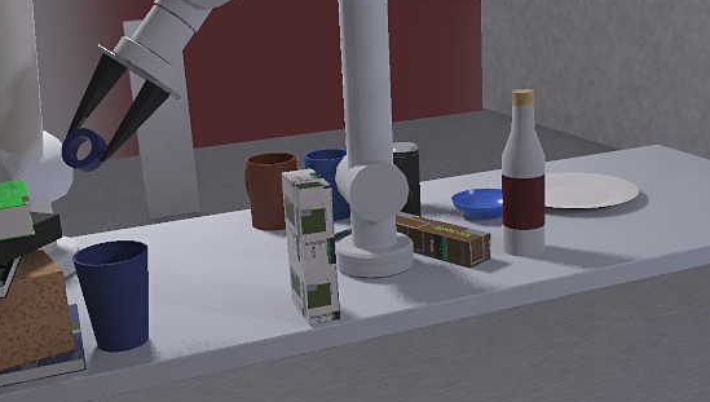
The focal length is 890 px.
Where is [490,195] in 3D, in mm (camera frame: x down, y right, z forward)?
(-9, 227, 1477)

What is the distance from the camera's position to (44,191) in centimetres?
125.0

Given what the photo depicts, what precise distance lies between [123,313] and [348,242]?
34.9 centimetres

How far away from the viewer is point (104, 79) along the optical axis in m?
1.12

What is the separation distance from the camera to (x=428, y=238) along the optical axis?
1.26 metres

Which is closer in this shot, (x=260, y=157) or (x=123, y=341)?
(x=123, y=341)

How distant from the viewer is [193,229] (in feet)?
4.78

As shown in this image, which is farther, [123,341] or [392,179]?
[392,179]

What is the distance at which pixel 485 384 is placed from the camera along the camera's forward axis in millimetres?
2548

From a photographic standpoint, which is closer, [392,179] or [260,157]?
[392,179]

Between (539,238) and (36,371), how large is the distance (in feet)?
2.22

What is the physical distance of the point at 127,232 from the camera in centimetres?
146.5

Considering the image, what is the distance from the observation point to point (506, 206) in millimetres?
1243

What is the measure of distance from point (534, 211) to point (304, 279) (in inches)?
14.29

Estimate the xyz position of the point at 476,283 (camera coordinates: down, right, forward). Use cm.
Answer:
(10.9, 16.0, 116.3)

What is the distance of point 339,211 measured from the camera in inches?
57.25

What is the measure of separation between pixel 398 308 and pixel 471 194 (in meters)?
0.43
